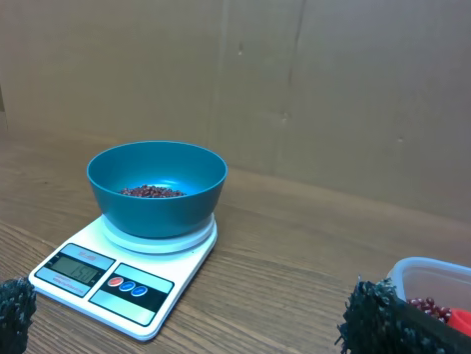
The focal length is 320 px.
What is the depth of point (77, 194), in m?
0.53
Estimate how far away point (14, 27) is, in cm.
81.9
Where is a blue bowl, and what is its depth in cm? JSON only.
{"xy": [178, 165], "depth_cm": 46.7}
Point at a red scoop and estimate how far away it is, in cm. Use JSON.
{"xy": [466, 321], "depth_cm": 27.0}
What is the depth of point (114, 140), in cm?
77.6
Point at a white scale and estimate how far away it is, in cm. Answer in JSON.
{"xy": [115, 274], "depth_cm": 33.8}
